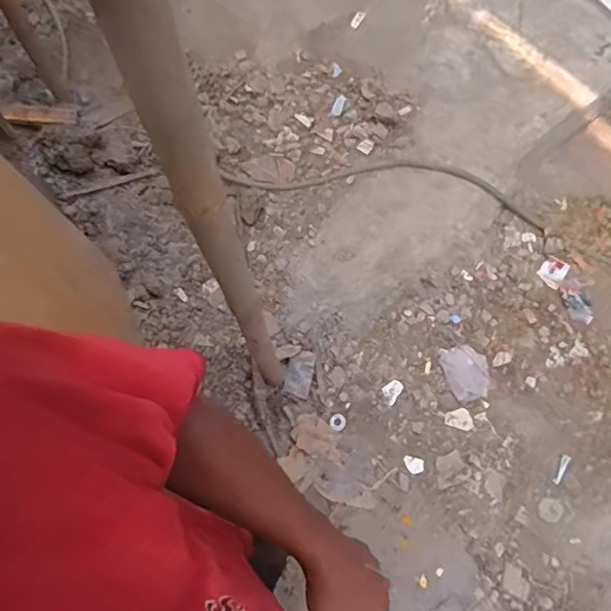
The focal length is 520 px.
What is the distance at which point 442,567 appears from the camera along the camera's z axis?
58.06 inches

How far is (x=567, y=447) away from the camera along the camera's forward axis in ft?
5.177

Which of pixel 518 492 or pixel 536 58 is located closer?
pixel 518 492

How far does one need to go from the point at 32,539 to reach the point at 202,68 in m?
2.113

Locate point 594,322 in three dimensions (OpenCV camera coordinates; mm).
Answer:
(962, 56, 1735)

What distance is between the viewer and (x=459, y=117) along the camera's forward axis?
1.938m

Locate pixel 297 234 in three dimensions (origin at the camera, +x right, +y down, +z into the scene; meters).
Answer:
(-0.028, -0.238, 1.753)

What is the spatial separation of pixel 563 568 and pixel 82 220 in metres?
1.801

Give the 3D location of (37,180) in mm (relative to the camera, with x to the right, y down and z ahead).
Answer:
(-869, -404, 1689)

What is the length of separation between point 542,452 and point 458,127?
1170 mm

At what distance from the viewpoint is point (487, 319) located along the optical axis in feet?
5.635

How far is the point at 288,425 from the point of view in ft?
5.188

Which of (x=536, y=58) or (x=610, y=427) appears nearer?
(x=610, y=427)

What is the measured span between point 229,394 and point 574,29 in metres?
1.794

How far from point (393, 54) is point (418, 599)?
1923 millimetres

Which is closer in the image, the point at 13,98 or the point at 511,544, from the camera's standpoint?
the point at 511,544

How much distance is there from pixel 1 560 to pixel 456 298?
1659 mm

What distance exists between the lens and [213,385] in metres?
1.595

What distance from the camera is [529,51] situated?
1944mm

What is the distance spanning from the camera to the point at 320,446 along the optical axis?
1566mm

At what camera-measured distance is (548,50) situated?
6.283 ft
